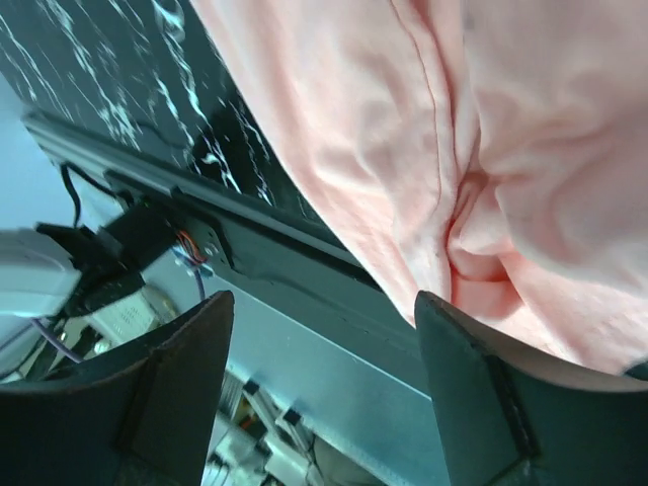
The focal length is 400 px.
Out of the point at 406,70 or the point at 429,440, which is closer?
the point at 406,70

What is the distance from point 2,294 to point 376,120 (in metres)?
0.304

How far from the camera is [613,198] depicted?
141 mm

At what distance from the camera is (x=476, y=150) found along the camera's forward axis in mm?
166

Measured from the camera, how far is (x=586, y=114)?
13.5 cm

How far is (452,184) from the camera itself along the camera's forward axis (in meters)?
0.173

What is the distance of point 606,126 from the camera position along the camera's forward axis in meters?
0.133

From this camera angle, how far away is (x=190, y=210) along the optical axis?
1.302 feet

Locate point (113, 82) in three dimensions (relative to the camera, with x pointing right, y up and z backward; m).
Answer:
(-0.179, 0.138, -0.328)

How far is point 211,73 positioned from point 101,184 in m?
0.364

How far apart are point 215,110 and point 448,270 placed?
0.188 metres

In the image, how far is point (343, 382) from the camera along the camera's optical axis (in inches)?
18.68

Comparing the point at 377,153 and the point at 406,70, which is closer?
the point at 406,70

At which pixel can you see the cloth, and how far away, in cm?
(446, 132), 16.6 cm

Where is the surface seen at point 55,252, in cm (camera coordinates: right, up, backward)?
(-23.1, -0.4, -33.2)

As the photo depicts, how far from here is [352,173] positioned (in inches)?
8.95

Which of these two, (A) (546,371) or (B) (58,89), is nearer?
(A) (546,371)

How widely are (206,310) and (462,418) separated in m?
0.077
